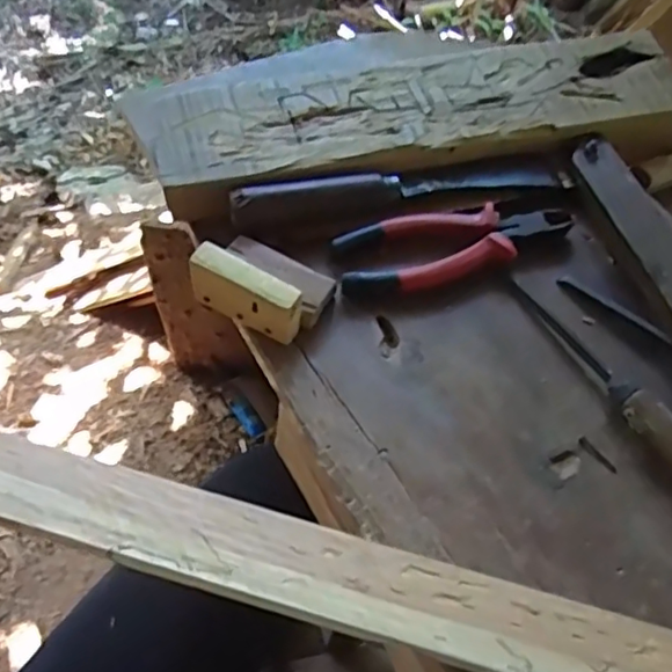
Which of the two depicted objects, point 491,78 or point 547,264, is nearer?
point 547,264

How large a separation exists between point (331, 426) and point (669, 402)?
0.232 m

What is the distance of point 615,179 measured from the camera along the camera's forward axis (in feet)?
1.785

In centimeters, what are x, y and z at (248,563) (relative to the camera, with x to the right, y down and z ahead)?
(-4.5, 11.8, 35.4)

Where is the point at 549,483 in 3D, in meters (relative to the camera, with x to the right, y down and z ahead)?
(0.134, 0.092, 0.426)

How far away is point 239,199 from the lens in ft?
1.616

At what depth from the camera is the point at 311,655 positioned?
1.032 metres

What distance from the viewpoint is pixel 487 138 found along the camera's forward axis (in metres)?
0.543

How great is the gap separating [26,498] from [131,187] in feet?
7.537

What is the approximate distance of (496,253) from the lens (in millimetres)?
508

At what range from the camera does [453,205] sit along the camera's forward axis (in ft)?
1.740

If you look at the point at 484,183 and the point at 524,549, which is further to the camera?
the point at 484,183

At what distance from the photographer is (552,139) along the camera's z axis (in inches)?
21.77

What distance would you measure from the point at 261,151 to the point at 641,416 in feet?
1.073

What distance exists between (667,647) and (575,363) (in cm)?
18.3

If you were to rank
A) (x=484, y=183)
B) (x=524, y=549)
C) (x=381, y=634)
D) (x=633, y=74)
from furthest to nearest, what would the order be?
(x=633, y=74), (x=484, y=183), (x=524, y=549), (x=381, y=634)

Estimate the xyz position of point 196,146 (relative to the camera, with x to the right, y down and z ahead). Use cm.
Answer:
(-10.6, -14.3, 51.6)

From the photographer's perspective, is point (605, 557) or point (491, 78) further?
point (491, 78)

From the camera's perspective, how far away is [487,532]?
406mm

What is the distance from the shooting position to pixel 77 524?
14.09 inches

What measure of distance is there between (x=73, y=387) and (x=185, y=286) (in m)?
0.467

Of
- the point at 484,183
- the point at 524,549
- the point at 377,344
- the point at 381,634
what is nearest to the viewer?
the point at 381,634

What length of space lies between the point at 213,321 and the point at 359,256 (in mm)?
730
